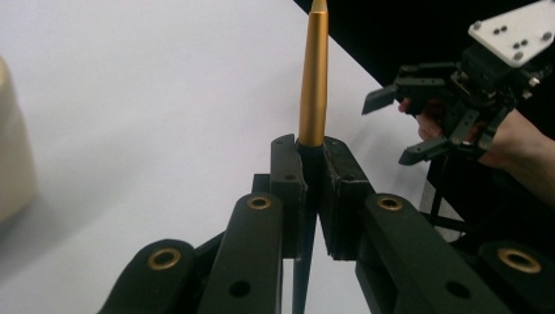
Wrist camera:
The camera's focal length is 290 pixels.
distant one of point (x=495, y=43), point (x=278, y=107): Point (x=278, y=107).
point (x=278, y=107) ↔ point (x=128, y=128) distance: 16.8 cm.
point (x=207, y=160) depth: 25.7 cm.
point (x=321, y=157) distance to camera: 9.8 cm.
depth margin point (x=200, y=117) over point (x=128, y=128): 4.3 cm.
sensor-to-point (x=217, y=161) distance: 26.3 cm.
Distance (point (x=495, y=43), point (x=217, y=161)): 26.1 cm.
